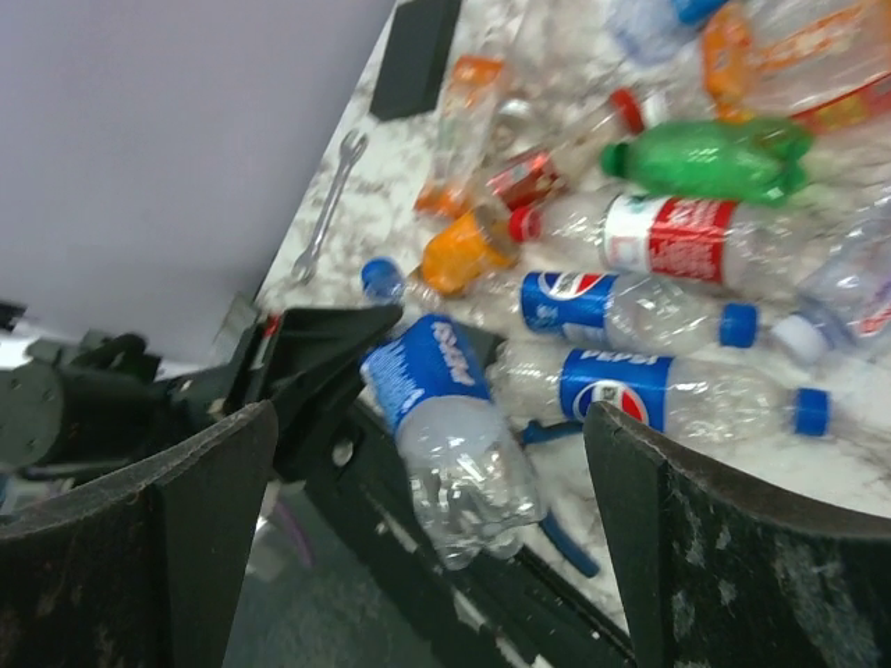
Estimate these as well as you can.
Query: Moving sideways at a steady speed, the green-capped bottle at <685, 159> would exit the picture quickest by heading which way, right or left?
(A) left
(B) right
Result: B
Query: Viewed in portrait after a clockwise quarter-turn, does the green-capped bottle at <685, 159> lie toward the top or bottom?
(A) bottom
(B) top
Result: A
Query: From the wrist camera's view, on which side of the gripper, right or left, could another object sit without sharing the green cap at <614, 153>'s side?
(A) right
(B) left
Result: B
